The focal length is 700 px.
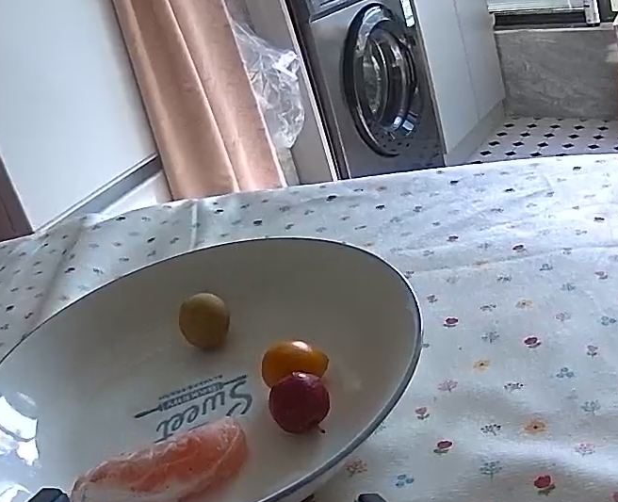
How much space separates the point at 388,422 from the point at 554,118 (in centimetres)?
264.2

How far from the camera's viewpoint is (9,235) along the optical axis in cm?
112.3

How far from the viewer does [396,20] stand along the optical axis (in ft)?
6.60

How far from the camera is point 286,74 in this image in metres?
1.57

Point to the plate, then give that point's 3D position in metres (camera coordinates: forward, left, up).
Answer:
(376, 289), at (0.316, -0.030, -0.017)

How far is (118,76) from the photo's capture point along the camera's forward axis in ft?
4.09

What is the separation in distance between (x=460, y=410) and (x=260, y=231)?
245 millimetres

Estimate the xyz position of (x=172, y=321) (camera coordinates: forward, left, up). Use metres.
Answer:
(0.365, 0.072, -0.037)

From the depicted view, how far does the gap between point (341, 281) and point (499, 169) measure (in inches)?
8.36

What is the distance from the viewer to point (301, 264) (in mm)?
356

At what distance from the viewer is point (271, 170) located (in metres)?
1.47

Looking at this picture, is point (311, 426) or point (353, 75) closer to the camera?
point (311, 426)

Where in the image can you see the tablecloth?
(611, 374)

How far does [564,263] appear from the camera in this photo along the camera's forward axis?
0.35m

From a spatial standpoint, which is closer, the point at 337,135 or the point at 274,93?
the point at 274,93

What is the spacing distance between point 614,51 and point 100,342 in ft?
8.51

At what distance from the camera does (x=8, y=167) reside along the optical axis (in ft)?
3.46

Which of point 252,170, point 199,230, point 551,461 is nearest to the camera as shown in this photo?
point 551,461

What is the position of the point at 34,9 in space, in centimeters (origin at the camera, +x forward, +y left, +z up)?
(108.2, 44.9, 42.2)
